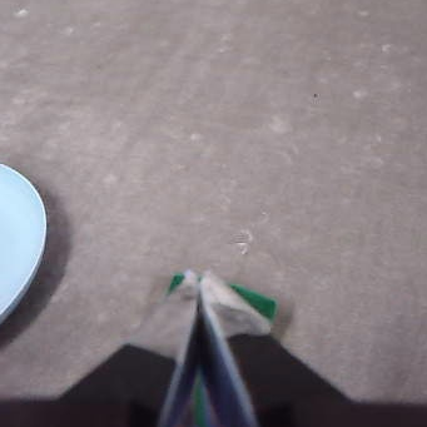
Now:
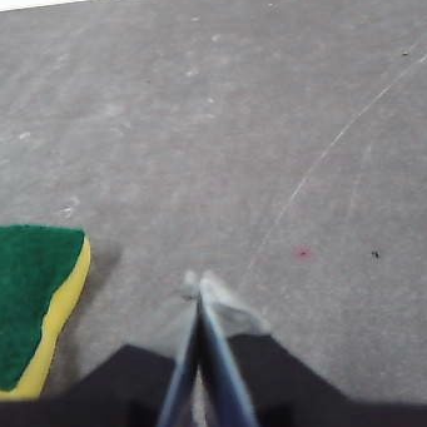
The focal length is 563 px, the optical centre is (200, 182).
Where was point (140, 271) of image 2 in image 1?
[313, 337]
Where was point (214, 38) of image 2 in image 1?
[384, 48]
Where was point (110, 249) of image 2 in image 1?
[284, 305]
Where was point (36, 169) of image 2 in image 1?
[210, 185]
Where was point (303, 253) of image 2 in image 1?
out of view
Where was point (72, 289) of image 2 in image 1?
hidden
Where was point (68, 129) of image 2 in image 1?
[237, 140]
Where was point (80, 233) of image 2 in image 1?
[271, 300]
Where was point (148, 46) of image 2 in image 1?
[314, 44]
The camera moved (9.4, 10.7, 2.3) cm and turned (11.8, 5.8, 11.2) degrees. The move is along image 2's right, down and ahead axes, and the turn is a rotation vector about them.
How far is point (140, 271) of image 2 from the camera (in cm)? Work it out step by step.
Same point in image 1: (313, 337)
Lens distortion: small
With the camera's turn undone = (313, 337) rotated by (-11.8, -5.8, -11.2) degrees = (303, 444)
Disparity in y = 444 − 271 = 173 px
Pixels from centre = 444 − 182 = 262 px
Depth = (focal length × move down − pixels from centre × move ahead) / disparity = (563 × 10.7 − 262 × 2.3) / 173 = (6024.1 − 602.6) / 173 = 5421.5 / 173 = 31.3 cm
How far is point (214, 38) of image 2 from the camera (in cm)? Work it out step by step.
Same point in image 1: (384, 48)
Lens distortion: small
With the camera's turn undone = (384, 48) rotated by (-11.8, -5.8, -11.2) degrees = (302, 142)
Disparity in y = 142 − 38 = 104 px
Pixels from centre = 142 − 182 = -40 px
Depth = (focal length × move down − pixels from centre × move ahead) / disparity = (563 × 10.7 − (-40) × 2.3) / 104 = (6024.1 − (-92)) / 104 = 6116.1 / 104 = 58.8 cm
